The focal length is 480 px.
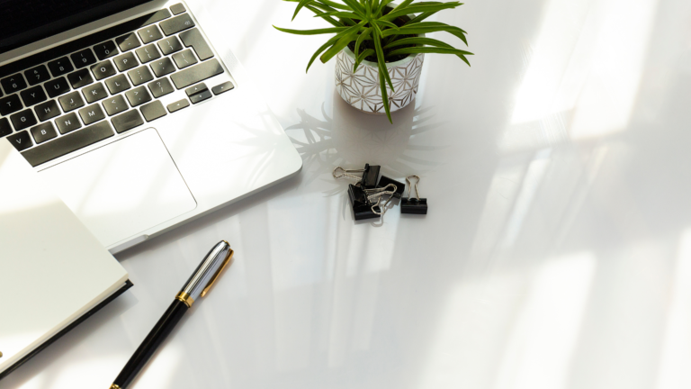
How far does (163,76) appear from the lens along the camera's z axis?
58 centimetres

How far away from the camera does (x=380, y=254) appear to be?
20.7 inches

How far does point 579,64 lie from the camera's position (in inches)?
26.0

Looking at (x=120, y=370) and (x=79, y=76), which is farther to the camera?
(x=79, y=76)

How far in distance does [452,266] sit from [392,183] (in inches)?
4.5

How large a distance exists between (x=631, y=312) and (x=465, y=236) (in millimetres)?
193

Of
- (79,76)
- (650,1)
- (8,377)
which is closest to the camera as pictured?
(8,377)

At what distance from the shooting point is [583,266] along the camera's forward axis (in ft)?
1.75

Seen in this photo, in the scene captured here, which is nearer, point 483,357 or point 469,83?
point 483,357

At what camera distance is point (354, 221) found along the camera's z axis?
0.55m

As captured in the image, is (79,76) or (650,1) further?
(650,1)

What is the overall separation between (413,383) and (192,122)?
379mm

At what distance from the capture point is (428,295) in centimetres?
51

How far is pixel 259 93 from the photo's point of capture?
59 centimetres

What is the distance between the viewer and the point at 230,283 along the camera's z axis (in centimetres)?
51

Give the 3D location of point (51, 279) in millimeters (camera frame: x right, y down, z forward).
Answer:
(-276, 80, 450)

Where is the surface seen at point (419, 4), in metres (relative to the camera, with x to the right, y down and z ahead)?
(0.07, -0.19, 0.48)

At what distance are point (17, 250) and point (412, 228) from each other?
399 millimetres

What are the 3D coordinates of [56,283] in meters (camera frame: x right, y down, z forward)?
(-0.27, 0.08, 0.45)

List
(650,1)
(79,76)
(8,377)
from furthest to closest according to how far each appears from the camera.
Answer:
(650,1) → (79,76) → (8,377)

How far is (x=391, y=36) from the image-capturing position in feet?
1.69

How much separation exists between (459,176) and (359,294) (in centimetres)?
19

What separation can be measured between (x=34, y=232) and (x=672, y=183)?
2.38 feet
